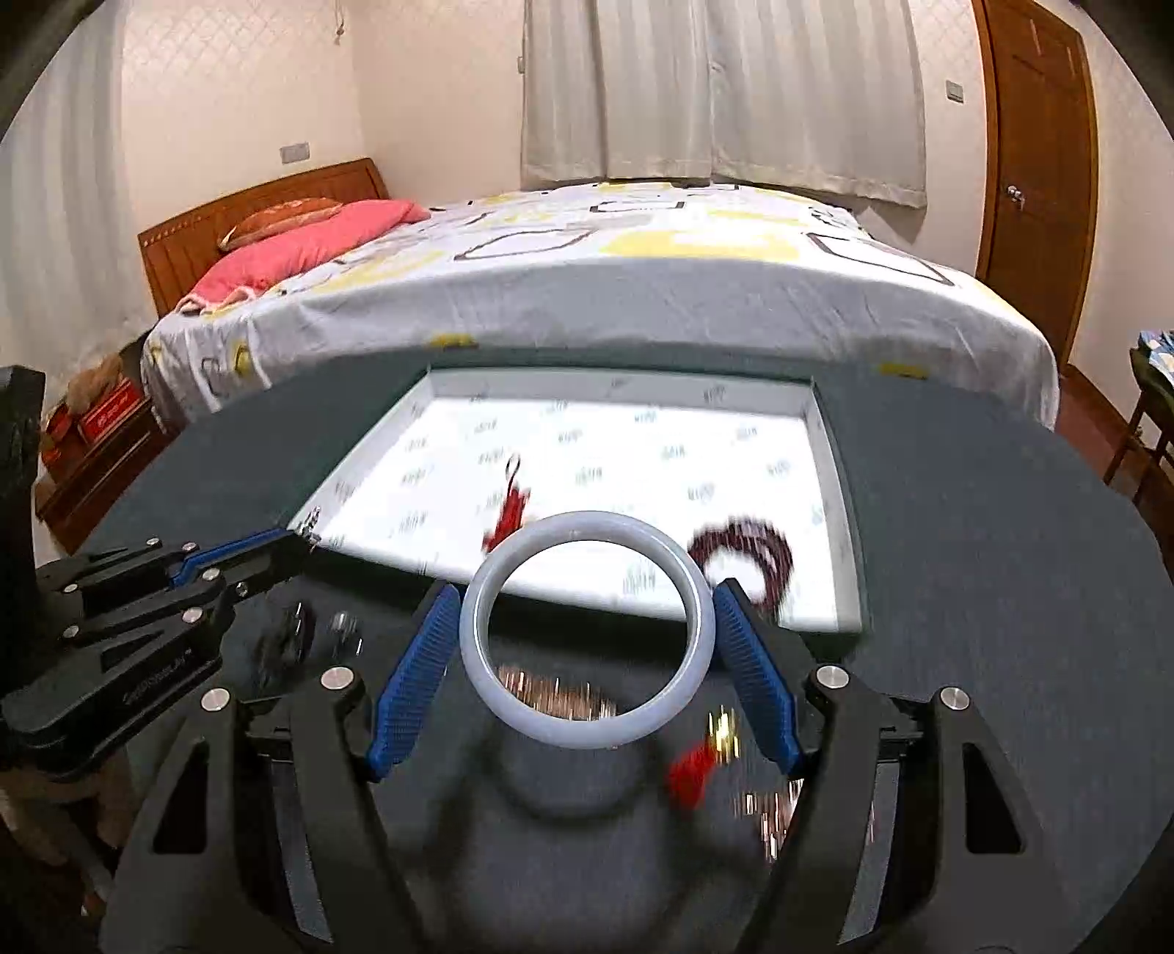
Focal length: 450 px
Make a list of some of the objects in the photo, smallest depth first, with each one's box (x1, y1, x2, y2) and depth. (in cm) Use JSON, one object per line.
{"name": "red tassel", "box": [668, 740, 719, 810], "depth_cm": 14.0}
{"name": "brown bracelet", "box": [688, 518, 793, 623], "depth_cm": 22.9}
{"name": "red tassel", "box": [483, 455, 530, 553], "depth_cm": 25.9}
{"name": "white box", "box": [290, 368, 861, 631], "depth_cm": 29.9}
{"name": "bed", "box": [142, 160, 1059, 427], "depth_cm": 44.4}
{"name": "pink pillow", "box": [177, 200, 430, 313], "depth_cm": 89.9}
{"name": "orange pillow", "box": [219, 198, 343, 253], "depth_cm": 101.7}

